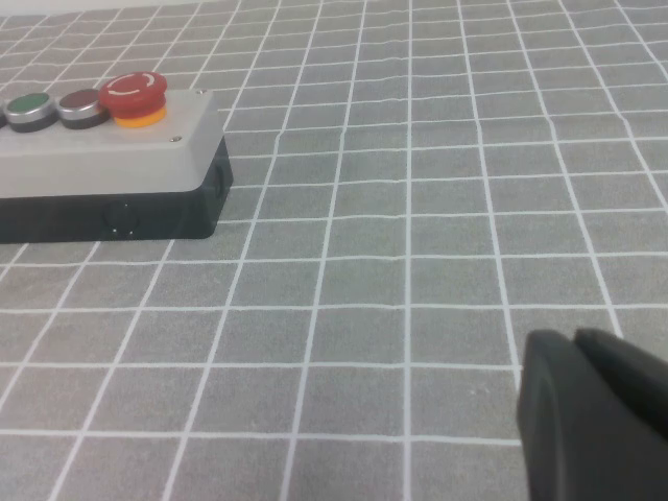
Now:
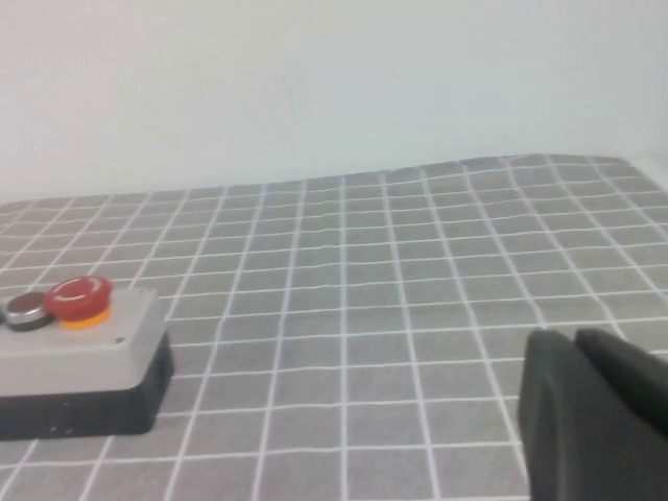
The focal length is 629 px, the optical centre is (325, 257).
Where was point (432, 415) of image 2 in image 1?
[503, 228]
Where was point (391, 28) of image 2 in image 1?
out of view
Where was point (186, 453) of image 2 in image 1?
[247, 257]
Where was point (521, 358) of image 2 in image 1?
[605, 173]
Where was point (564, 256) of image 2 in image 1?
[660, 68]
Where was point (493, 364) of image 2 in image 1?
[572, 179]
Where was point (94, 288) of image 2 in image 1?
[149, 83]
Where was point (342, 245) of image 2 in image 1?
[409, 58]
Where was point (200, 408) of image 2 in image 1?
[260, 217]
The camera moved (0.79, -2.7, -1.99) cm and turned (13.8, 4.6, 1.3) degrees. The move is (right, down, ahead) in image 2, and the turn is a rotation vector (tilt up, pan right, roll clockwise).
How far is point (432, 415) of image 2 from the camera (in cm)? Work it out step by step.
Same point in image 1: (503, 228)
Lens distortion: small
Without the rotation = (503, 228) rotated by (-13.8, -4.6, -1.3) degrees = (453, 377)
Parallax in y = 377 - 415 = -38 px
Pixels from centre = 377 - 257 = 120 px
Depth = (focal length * move down - pixels from centre * move ahead) / parallax = (629 * (-2.7) - 120 * (-1.99)) / (-38) = (-1698.3 - (-238.8)) / (-38) = -1459.5 / (-38) = 38.4 cm
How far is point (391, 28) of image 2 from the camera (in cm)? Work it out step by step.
Same point in image 1: out of view, so can't triangulate
Estimated depth: about 71.1 cm
